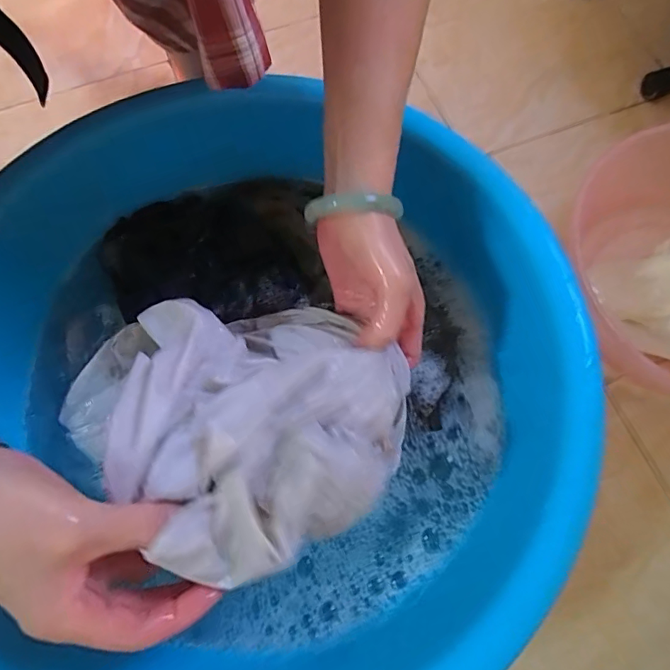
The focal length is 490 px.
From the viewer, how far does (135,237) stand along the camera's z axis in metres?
0.471

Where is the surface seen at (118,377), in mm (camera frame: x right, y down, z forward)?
(-186, 36, 418)

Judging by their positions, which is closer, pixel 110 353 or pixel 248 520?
pixel 248 520

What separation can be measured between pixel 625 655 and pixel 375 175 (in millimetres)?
468

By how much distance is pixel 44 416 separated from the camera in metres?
0.429

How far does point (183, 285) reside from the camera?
0.463 metres

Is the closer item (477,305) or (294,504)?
(294,504)

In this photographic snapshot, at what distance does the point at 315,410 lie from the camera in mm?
290

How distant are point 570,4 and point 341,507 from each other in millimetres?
780

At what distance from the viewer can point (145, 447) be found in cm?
27.6

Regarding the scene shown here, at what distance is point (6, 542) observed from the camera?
214 mm

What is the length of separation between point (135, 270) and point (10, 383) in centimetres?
14.3

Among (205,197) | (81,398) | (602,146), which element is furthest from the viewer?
(602,146)

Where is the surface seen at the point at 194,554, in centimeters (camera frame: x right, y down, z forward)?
(-7.1, 11.1, 25.1)

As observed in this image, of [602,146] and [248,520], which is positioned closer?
[248,520]

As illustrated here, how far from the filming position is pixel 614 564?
466 mm

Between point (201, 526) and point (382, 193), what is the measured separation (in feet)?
0.750

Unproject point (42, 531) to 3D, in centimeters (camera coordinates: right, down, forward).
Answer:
(-13.2, 8.8, 22.1)

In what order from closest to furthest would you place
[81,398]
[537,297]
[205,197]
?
1. [537,297]
2. [81,398]
3. [205,197]

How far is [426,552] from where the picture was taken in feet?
1.306

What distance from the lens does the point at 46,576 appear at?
0.221m

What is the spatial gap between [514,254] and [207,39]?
10.61 inches

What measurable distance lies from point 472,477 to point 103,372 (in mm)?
318
